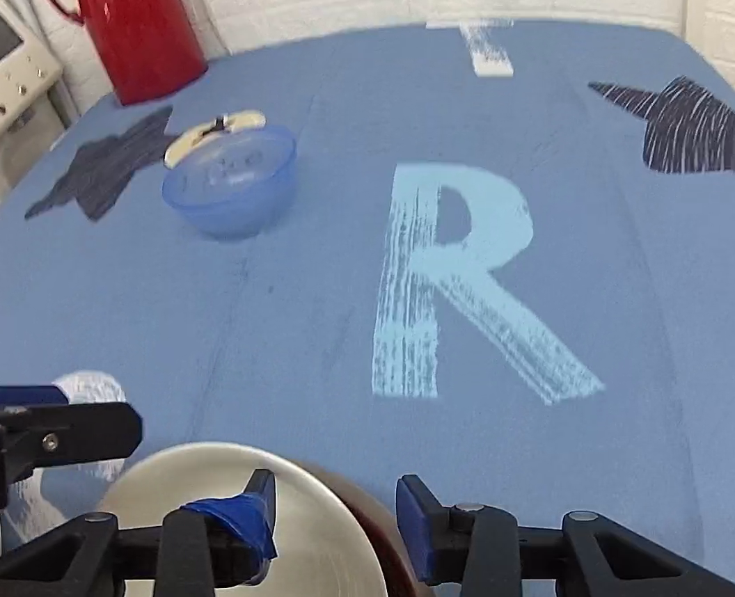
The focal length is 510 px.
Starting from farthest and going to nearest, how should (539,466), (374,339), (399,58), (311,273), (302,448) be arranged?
1. (399,58)
2. (311,273)
3. (374,339)
4. (302,448)
5. (539,466)

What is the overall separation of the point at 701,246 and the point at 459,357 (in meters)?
0.18

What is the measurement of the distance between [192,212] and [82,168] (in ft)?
0.98

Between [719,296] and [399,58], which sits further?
[399,58]

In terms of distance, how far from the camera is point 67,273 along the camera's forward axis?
38.2 centimetres

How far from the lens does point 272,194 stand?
1.125 ft

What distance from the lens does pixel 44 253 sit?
41.6cm

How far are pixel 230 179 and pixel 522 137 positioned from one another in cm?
23.7

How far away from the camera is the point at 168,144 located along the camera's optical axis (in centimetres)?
50.9

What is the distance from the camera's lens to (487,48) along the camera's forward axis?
21.37 inches

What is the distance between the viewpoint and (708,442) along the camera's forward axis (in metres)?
0.20

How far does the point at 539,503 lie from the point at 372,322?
0.436 ft

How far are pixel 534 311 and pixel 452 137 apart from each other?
19.5 cm

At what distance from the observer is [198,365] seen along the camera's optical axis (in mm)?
286

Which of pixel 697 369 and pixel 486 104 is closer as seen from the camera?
pixel 697 369

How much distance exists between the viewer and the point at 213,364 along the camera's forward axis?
11.22 inches

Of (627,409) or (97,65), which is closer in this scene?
(627,409)

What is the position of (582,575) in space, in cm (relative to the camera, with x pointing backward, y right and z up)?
(-6.7, 3.4, -4.1)

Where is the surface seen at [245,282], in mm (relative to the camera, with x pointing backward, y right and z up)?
(-328, -78, 11)

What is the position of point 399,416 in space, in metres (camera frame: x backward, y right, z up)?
(-0.242, 0.016, -0.056)

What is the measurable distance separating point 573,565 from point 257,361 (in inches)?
8.96

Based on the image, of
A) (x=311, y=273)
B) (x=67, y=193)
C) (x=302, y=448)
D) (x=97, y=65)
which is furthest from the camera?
(x=97, y=65)

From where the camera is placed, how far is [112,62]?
59.7 cm
